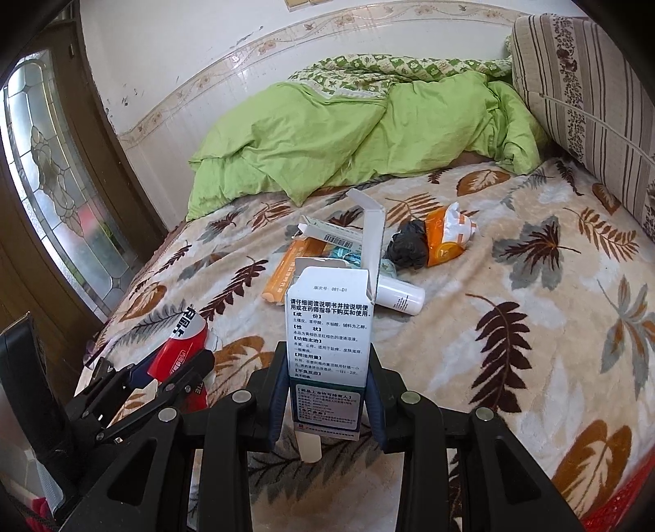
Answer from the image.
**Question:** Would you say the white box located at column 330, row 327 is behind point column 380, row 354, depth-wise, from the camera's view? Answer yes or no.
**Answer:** no

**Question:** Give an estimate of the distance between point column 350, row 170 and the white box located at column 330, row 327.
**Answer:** 557 millimeters

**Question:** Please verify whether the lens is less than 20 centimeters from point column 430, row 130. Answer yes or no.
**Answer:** no

